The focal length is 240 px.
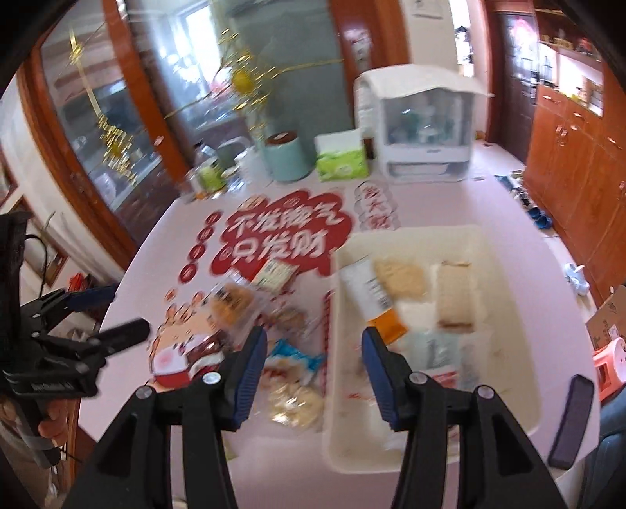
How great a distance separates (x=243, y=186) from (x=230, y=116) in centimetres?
24.2

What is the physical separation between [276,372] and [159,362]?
25.4cm

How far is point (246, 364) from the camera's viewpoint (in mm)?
90

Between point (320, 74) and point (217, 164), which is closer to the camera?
point (320, 74)

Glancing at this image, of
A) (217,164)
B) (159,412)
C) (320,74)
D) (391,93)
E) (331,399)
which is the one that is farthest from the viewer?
(217,164)

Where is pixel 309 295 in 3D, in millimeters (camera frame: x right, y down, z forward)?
(-7, 44, 406)

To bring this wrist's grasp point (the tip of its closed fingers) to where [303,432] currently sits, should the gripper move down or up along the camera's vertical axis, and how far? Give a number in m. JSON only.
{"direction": "down", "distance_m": 0.179}

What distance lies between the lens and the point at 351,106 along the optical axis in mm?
583

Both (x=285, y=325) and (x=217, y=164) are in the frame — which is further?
(x=217, y=164)

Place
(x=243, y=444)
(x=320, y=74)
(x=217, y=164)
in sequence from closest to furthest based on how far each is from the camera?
(x=243, y=444)
(x=320, y=74)
(x=217, y=164)

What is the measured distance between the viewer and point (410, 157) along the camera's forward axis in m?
0.482

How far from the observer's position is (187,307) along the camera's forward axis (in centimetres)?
44.3

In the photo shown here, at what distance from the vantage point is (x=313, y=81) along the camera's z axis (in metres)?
0.528

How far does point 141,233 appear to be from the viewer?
1.313 m

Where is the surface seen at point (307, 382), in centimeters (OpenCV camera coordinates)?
(-0.8, 15.5, 30.2)

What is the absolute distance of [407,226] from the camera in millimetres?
463

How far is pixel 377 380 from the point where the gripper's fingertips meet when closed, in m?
0.047

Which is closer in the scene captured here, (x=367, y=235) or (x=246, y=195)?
(x=367, y=235)

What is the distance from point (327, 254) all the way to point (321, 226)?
8.5cm

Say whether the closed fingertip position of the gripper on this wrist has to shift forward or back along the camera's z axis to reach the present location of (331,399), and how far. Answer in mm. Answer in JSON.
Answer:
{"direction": "forward", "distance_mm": 85}

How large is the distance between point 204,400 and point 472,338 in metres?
0.313

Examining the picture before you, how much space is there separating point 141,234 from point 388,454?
5.629 ft

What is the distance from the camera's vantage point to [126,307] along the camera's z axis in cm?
48.6

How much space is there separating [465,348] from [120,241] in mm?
1572

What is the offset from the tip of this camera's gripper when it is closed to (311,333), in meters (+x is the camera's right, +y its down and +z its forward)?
(-0.005, 0.062, 0.231)

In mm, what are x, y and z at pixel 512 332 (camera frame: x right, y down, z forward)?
(254, 80, 218)

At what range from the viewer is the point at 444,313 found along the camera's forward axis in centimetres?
32.2
